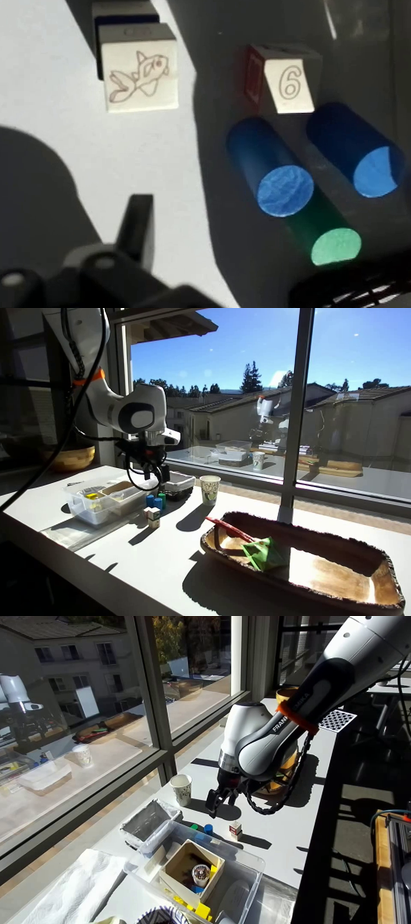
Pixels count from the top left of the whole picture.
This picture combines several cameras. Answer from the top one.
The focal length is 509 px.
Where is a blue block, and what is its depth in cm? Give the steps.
Location: (286, 191)
Edge pixels: (247, 184), (289, 149)
Size in pixels = √((289 - 247)² + (184 - 149)²) = 55 px
Actual size ≈ 2.7 cm
Distance = focal length · actual size / size in pixels = 509 · 2.7 / 55 = 25.0 cm
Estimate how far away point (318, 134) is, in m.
0.287
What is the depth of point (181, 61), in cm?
26.7
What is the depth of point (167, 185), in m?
0.301
